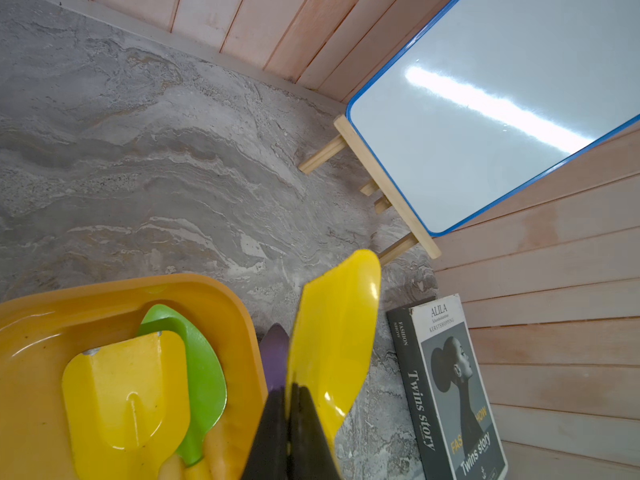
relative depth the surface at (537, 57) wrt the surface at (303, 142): -9.5 centimetres
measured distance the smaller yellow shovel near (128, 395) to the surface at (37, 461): 5.5 centimetres
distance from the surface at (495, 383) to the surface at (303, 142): 55.9 centimetres
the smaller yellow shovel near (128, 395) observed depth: 16.0 centimetres
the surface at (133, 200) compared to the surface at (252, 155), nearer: The surface at (133, 200)
